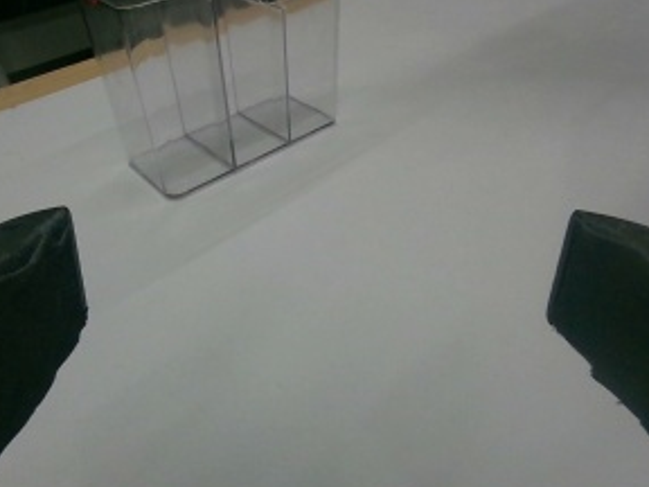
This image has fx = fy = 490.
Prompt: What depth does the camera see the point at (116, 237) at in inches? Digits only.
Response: 9.3

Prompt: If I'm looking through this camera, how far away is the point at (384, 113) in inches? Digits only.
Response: 13.2

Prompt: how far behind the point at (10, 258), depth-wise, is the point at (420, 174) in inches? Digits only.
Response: 8.4

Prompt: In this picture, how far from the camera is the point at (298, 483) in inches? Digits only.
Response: 5.9

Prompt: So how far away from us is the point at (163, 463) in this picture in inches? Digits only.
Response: 6.0

